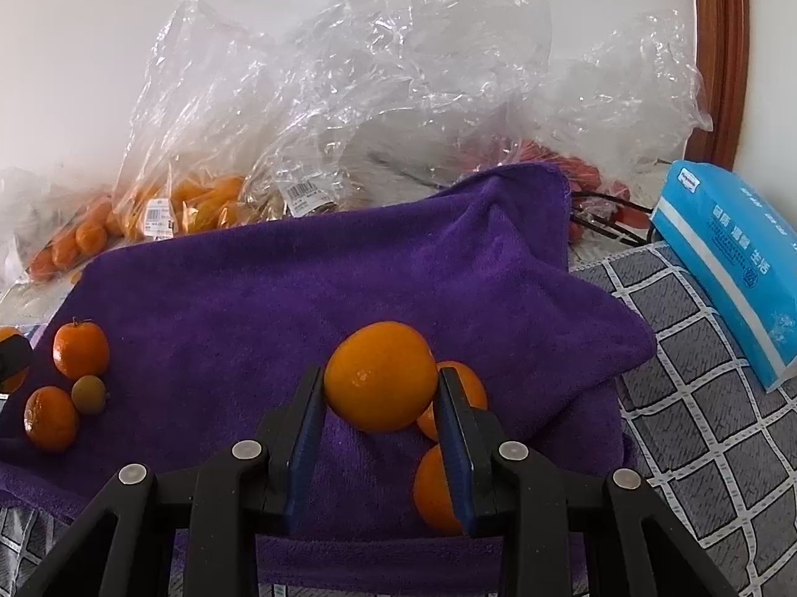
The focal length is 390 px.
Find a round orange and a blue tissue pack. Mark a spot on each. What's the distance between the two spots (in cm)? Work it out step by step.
Round orange: at (381, 374), depth ≈ 10.5 cm
Blue tissue pack: at (703, 200), depth ≈ 17.3 cm
Difference in the image plane ≈ 21.7 cm
Depth difference = 17.3 − 10.5 = 6.8 cm
Total distance = √(difference in the image plane² + depth difference²) = √(21.7² + 6.8²) = 22.7 cm
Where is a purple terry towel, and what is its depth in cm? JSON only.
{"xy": [215, 324], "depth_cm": 23.3}
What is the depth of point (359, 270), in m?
0.25
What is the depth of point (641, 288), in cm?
20.1
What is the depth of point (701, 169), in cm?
18.2
